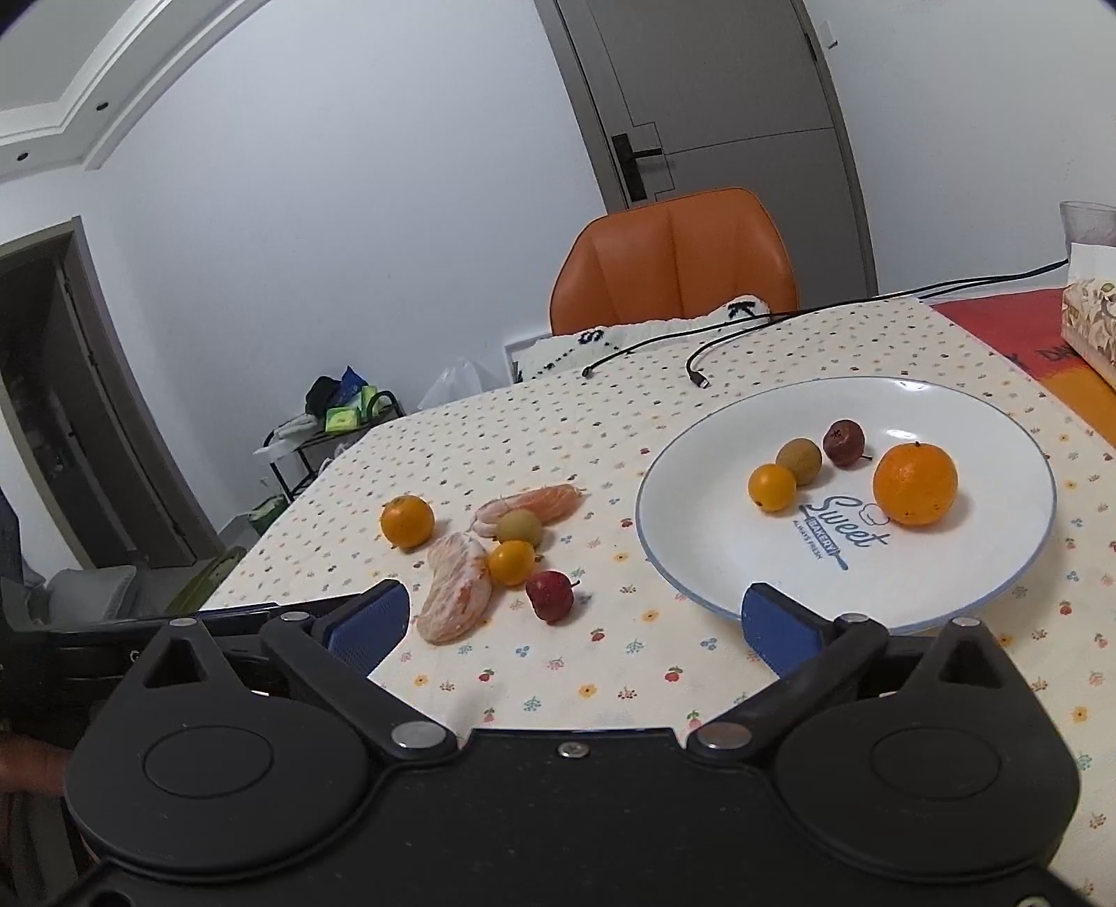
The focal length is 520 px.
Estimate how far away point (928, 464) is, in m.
0.20
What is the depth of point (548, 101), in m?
1.43
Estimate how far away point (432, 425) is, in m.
0.59
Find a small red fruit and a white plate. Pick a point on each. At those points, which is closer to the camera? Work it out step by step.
Small red fruit: at (550, 594), depth: about 24.4 cm
White plate: at (977, 599), depth: about 12.9 cm
Comparison: 12.9 < 24.4
Answer: white plate
